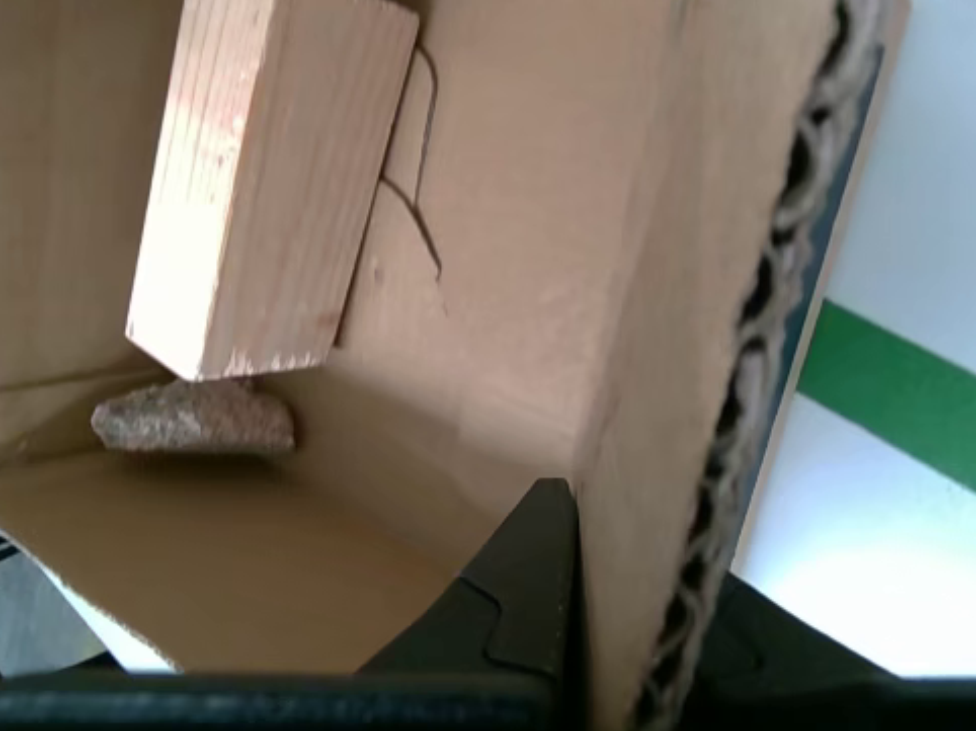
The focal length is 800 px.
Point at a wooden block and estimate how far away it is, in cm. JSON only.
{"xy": [292, 57], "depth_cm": 21.6}
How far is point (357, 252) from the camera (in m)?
0.273
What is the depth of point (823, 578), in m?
0.212
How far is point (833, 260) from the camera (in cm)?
20.1
